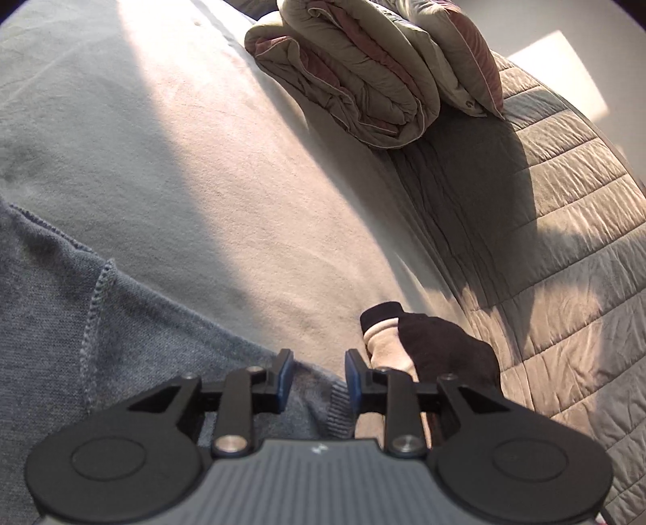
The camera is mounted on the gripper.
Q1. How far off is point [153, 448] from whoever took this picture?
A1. Somewhere near 5.1 cm.

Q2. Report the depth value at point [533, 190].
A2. Roughly 58.5 cm from the viewpoint.

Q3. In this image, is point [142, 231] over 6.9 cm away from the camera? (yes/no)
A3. yes

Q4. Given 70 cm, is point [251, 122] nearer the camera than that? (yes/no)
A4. yes

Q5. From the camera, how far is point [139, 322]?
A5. 13.2 cm from the camera.

